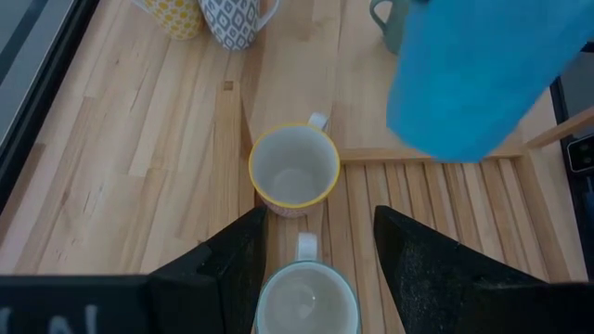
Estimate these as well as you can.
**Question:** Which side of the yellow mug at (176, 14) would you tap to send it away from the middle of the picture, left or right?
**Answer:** right

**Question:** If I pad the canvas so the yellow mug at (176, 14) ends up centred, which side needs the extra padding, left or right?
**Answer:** left

